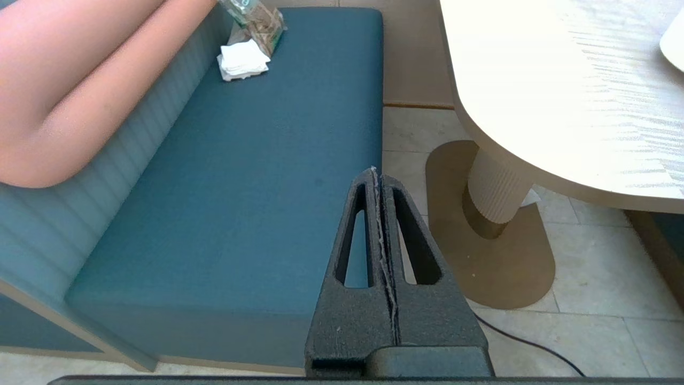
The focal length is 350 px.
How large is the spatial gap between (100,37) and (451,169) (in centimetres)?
114.8

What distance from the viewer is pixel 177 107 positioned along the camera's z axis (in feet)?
2.838

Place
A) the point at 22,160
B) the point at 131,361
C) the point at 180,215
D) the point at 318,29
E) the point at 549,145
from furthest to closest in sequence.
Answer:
the point at 318,29, the point at 131,361, the point at 180,215, the point at 22,160, the point at 549,145

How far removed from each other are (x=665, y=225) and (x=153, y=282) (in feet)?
4.535

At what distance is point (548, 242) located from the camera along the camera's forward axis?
1.137 metres

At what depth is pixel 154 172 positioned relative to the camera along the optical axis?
74.0cm

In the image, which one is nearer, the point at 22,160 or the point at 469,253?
the point at 22,160

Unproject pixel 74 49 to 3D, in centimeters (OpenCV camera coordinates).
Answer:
(-39.5, -21.5, 50.7)

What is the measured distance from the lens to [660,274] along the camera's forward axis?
1.077m

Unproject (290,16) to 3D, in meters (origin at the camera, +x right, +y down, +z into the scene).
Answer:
(-0.185, -0.636, 1.234)

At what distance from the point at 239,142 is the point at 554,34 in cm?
63.6

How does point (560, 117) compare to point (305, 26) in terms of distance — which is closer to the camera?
point (560, 117)

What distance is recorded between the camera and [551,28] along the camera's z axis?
543 mm

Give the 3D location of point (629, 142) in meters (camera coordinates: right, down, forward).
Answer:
(0.308, -0.057, 0.371)

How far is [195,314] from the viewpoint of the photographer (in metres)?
0.576

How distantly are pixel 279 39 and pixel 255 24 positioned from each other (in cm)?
12.9

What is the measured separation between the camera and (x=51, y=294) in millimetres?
544

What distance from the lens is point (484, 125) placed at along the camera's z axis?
0.385 metres

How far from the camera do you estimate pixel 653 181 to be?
334mm

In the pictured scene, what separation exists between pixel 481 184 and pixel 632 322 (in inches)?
22.89

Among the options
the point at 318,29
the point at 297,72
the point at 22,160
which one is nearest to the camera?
the point at 22,160

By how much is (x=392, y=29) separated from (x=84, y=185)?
3.882 ft

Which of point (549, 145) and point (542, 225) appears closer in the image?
point (549, 145)
